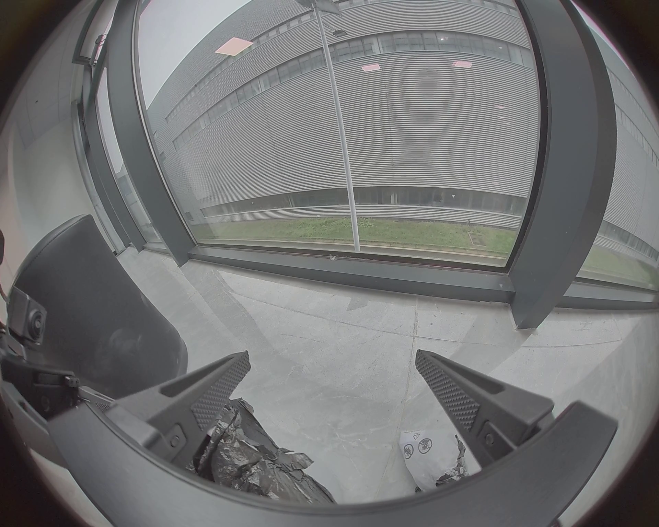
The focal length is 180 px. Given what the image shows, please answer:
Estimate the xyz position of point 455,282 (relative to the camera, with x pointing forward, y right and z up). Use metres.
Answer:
(0.386, 0.318, -0.043)

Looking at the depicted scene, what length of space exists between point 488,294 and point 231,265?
35.81 inches

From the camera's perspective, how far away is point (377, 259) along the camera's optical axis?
0.52 metres

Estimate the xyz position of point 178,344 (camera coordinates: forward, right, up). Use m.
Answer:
(0.369, -0.407, -0.217)

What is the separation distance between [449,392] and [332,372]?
0.32 meters

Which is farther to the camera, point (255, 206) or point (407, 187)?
point (255, 206)

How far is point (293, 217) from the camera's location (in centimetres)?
55.6

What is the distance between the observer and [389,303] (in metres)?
0.44

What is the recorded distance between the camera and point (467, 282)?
0.38 metres

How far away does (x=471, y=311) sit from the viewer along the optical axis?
360mm

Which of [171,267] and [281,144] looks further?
[171,267]

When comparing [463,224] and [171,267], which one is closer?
[463,224]

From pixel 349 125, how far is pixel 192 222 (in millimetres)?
919

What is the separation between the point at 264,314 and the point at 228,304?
6.37 inches

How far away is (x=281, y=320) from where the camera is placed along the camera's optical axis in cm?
45.8

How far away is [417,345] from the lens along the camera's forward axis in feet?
1.11

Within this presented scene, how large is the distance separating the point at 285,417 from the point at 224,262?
673mm

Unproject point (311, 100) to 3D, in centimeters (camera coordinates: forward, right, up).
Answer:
(31.9, -3.9, 37.8)

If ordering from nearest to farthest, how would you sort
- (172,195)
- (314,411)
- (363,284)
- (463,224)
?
(314,411), (463,224), (363,284), (172,195)

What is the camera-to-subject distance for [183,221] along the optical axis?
0.82 metres

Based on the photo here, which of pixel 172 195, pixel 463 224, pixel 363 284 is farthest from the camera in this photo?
pixel 172 195

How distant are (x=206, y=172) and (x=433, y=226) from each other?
805mm

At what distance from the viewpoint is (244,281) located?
0.63 m
